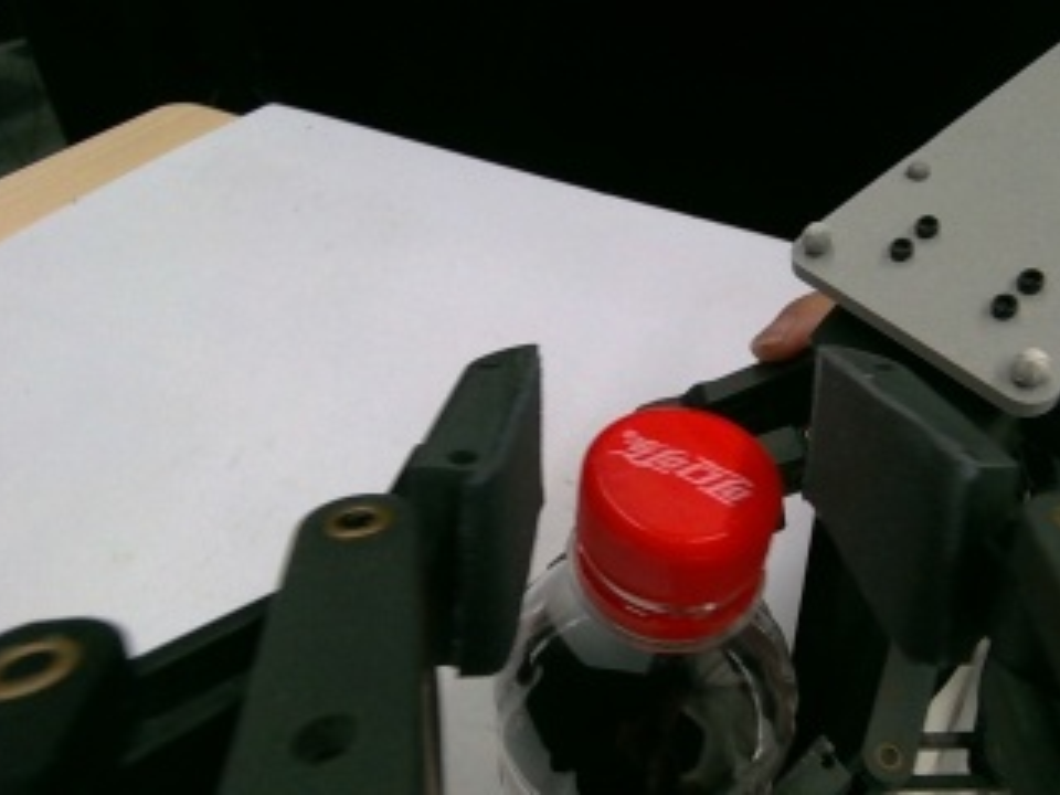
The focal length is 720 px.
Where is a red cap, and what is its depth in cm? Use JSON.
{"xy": [680, 478], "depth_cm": 10.4}
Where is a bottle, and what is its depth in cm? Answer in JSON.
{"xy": [647, 680], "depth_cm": 11.5}
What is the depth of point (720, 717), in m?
0.121
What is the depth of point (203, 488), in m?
0.326
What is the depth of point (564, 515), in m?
0.344
